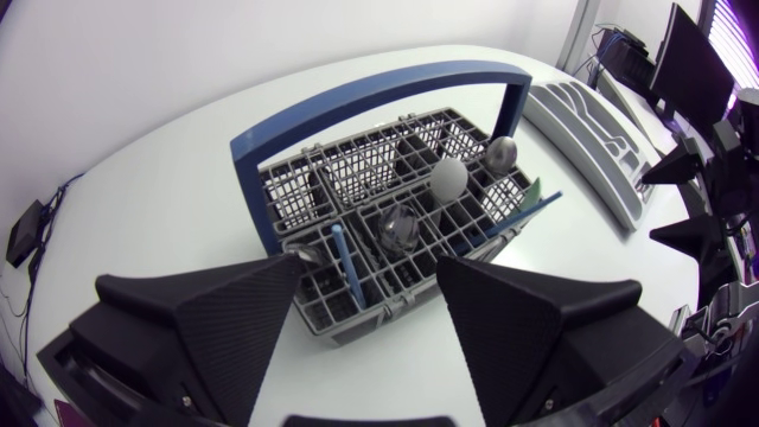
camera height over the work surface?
282 mm
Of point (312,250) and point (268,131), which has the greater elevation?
point (268,131)
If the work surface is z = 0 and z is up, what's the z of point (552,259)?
0 mm
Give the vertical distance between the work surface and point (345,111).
212 mm
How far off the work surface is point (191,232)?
0 mm
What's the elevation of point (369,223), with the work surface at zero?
116 mm
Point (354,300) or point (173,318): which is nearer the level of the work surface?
point (354,300)
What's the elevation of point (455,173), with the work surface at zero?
144 mm
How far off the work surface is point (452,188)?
133 mm
